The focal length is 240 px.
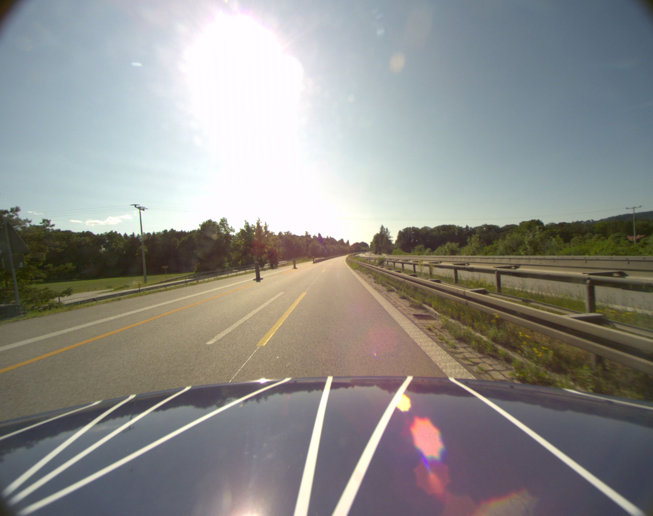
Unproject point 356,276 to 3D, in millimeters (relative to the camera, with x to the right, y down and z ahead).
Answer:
(2305, 1392, 18097)

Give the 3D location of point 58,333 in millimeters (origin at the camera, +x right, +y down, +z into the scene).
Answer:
(-6326, 1776, 5671)

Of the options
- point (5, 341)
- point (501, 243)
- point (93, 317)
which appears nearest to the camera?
point (5, 341)

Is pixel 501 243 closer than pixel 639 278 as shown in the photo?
No

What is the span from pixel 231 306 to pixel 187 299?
127 inches

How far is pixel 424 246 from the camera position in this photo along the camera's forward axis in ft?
176

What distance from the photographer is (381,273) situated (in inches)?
505

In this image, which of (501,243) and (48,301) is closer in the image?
(48,301)

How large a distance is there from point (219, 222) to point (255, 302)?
68.0m

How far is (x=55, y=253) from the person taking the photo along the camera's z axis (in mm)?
10795

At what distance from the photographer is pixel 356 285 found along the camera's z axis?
12.8 meters

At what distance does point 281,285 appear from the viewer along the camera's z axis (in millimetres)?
13525

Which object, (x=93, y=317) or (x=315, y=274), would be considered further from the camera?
(x=315, y=274)

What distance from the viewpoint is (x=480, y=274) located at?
6.01m

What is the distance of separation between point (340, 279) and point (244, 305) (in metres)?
8.73

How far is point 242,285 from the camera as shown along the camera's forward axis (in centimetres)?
1405

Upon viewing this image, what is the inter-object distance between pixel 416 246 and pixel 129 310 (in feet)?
178

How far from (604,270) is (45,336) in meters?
18.5

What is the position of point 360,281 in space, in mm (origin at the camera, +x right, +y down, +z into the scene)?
(2126, 1458, 14495)

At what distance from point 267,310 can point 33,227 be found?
11.3 meters

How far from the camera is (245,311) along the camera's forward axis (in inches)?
288

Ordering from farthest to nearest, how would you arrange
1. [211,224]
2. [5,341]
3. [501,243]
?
[211,224], [501,243], [5,341]

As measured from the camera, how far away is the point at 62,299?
10205 millimetres
